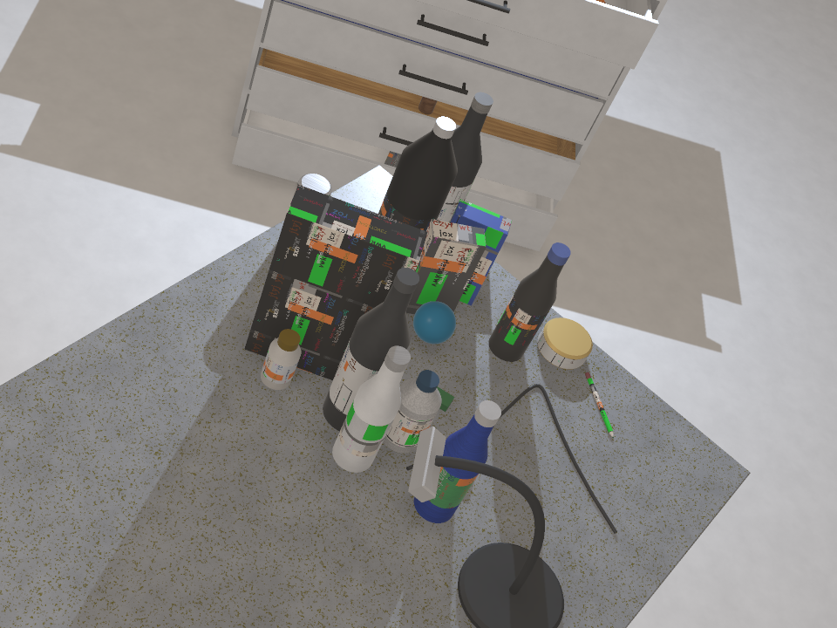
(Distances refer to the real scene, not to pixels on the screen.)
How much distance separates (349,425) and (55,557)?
0.409 meters

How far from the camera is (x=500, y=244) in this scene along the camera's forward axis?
1.824 m

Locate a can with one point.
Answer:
[565,343]

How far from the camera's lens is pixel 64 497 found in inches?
58.87

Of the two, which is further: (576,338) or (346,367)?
(576,338)

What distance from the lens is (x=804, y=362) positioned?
120.66 inches

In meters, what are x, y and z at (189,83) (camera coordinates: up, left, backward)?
(0.593, 0.588, -3.043)

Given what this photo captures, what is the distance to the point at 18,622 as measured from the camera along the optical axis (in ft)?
4.518

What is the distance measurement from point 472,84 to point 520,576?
1.510 m

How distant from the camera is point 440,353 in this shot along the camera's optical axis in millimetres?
1843

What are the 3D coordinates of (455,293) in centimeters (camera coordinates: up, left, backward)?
(3.2, -5.8, -184.5)

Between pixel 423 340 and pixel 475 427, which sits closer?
pixel 475 427

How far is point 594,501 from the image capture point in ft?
5.722

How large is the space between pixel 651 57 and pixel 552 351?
7.135ft

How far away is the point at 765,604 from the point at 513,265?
0.998 meters

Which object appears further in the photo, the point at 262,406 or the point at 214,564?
the point at 262,406

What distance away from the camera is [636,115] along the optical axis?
11.672ft

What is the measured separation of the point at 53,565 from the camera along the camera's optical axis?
4.704ft
